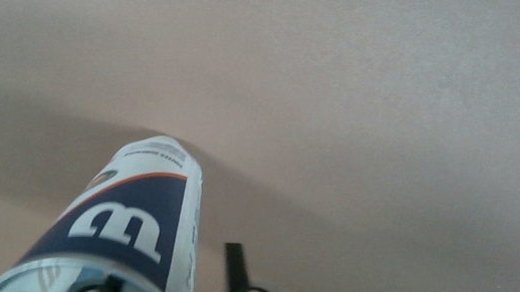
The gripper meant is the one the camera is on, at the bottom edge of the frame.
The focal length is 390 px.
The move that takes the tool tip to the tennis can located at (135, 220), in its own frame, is 1.9 cm left, 2.8 cm up and 0.5 cm back.
